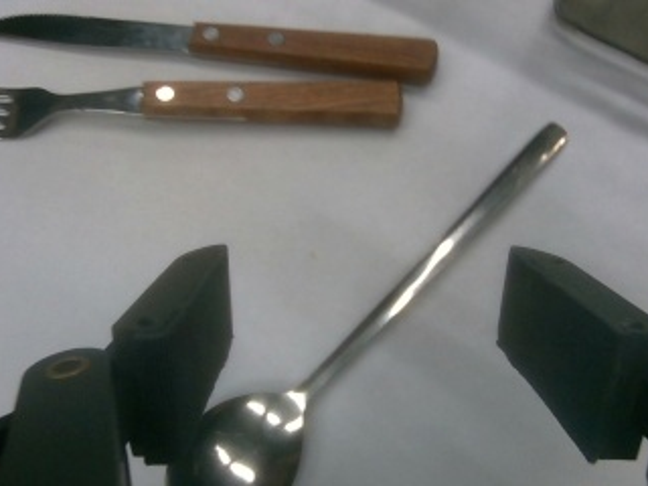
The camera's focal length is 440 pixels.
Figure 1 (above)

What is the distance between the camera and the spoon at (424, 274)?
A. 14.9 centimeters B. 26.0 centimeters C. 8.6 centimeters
A. 14.9 centimeters
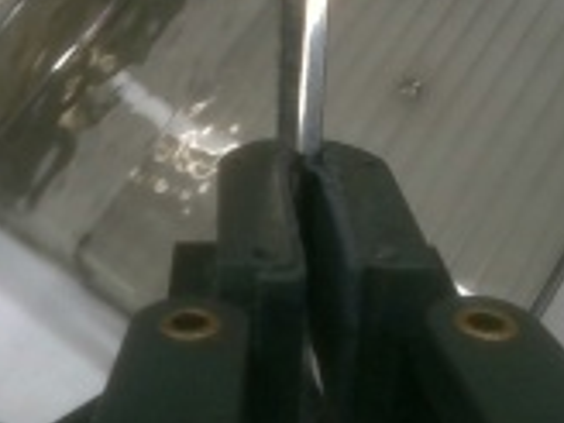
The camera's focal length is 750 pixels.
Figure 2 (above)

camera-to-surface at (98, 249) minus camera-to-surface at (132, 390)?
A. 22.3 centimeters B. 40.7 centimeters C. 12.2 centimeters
A. 22.3 centimeters
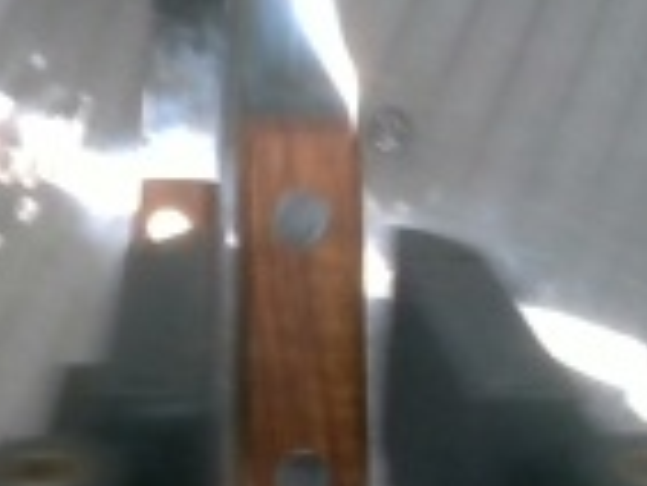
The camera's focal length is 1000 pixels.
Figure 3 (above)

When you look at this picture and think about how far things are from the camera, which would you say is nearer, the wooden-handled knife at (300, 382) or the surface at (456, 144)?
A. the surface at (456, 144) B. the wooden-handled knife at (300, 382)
B. the wooden-handled knife at (300, 382)
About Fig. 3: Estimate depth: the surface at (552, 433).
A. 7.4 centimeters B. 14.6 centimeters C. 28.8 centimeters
A. 7.4 centimeters
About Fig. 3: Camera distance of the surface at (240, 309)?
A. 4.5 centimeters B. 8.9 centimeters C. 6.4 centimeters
B. 8.9 centimeters
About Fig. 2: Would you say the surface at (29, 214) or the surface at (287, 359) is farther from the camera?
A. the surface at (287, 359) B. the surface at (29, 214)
B. the surface at (29, 214)
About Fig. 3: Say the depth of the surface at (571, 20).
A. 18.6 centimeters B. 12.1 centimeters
A. 18.6 centimeters
